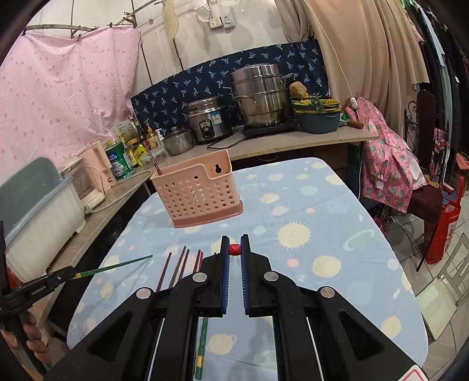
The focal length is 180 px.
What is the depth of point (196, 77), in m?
1.024
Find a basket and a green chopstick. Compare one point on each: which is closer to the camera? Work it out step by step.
Basket: at (198, 192), depth ≈ 39.7 cm
Green chopstick: at (202, 345), depth ≈ 18.6 cm
Comparison: 18.6 < 39.7
Answer: green chopstick
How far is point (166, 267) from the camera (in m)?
0.337
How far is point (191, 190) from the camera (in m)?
0.399
